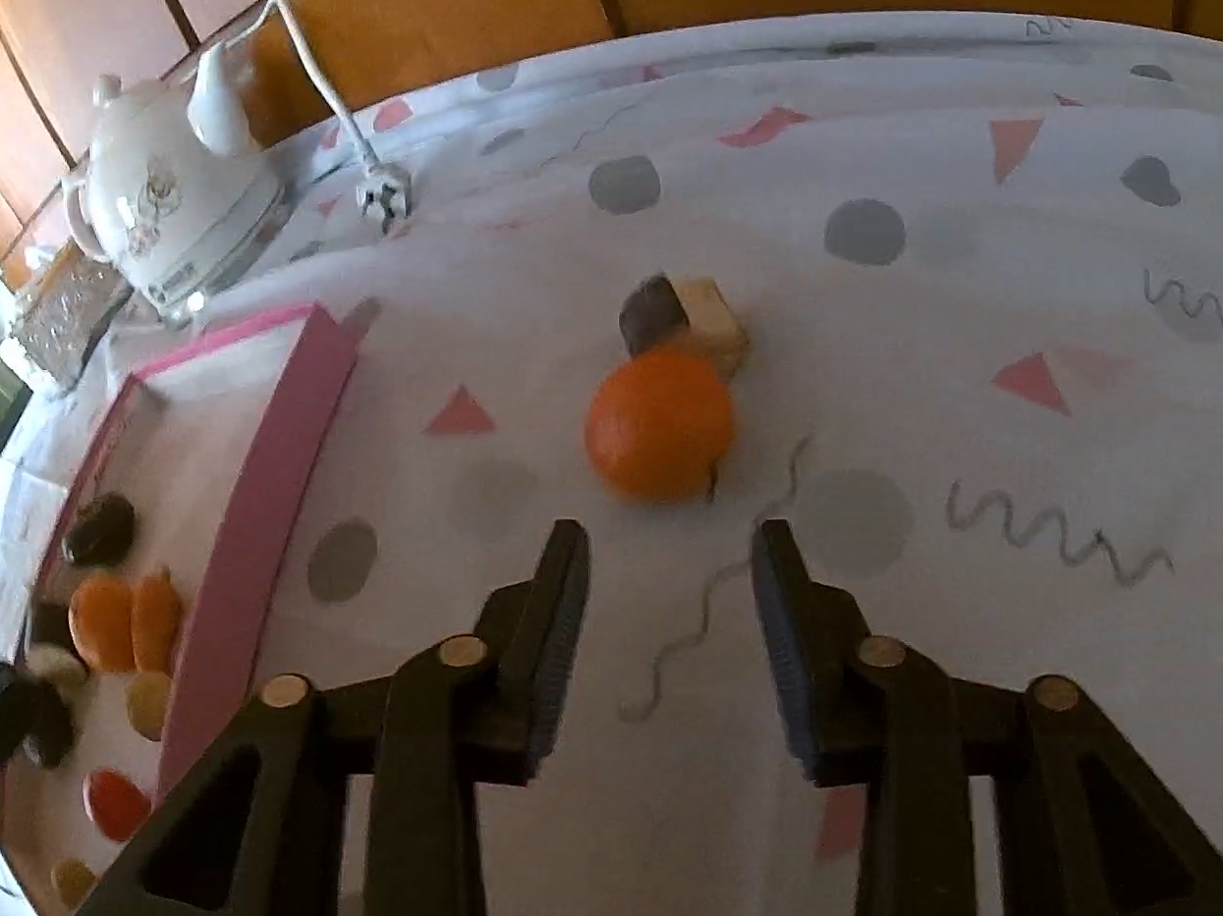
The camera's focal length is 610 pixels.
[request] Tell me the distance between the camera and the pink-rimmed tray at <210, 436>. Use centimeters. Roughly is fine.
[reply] 23 cm
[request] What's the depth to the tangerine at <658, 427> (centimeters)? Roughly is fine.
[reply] 14 cm
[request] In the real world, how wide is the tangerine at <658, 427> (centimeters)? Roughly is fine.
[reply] 4 cm
